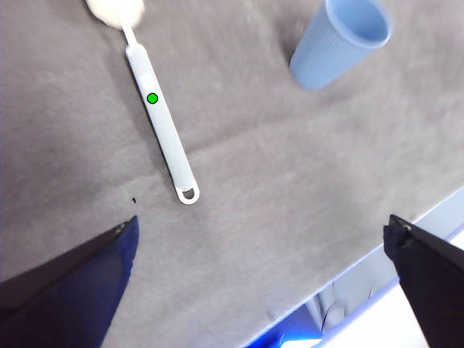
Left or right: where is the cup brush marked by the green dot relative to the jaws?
Left
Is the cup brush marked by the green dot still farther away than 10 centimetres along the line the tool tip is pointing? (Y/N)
Y
